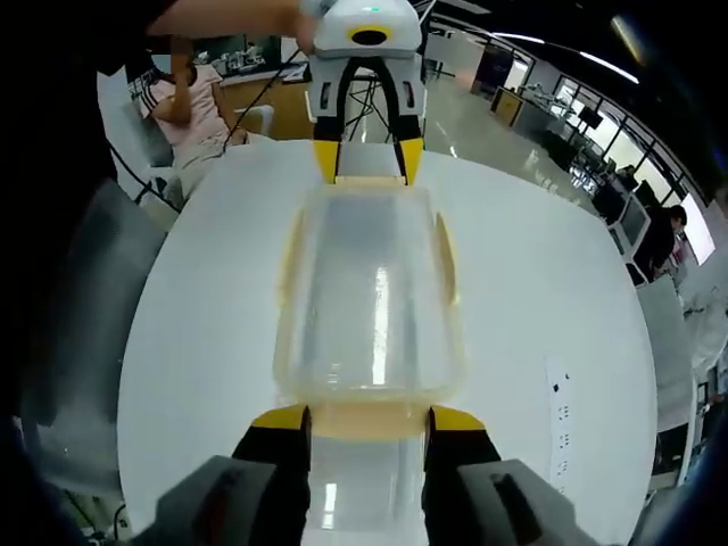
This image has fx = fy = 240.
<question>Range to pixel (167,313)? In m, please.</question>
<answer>0.22</answer>
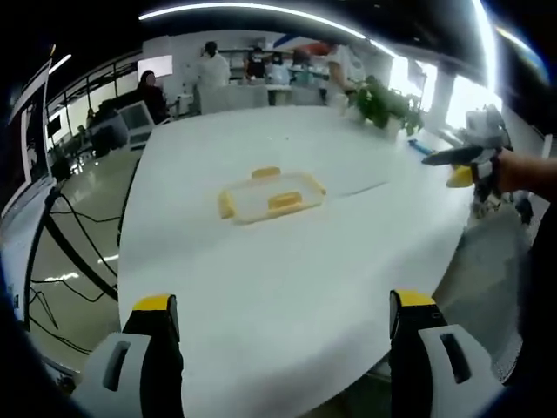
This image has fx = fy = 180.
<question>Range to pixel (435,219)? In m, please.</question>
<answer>0.34</answer>
